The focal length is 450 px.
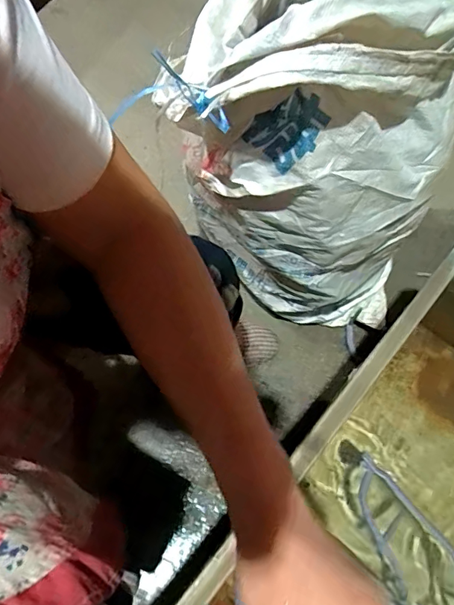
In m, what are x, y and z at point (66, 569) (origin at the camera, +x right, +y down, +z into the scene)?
(-0.095, 0.157, 0.278)

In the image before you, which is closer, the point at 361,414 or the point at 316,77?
the point at 316,77

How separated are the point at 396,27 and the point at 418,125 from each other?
13.7 centimetres

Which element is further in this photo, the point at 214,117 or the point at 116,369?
the point at 116,369

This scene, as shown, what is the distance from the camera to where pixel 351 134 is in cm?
40.6

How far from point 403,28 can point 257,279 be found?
44.2 cm

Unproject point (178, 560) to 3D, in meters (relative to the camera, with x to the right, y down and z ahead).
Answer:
(-0.069, 0.367, 0.670)

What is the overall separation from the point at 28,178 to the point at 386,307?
0.694 m

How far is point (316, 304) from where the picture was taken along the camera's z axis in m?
0.697

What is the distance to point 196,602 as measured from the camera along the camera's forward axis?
426 mm

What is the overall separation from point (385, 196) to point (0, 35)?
405 mm

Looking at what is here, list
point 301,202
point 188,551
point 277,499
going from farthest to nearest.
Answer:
point 188,551, point 301,202, point 277,499

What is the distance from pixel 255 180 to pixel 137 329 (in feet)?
0.735

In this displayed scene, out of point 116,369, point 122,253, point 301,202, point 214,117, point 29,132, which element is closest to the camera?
point 29,132

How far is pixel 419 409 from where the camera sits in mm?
713

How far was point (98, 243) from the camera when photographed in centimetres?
29.7

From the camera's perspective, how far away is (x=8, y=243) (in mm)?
257

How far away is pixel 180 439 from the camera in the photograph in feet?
2.423

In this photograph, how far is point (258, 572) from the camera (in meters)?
0.242

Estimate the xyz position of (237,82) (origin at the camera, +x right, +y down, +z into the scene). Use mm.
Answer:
(9, -177, 347)

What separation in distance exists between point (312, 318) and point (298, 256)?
24.7 centimetres

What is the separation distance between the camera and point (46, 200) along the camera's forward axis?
0.802ft

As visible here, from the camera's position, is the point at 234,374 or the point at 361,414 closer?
the point at 234,374
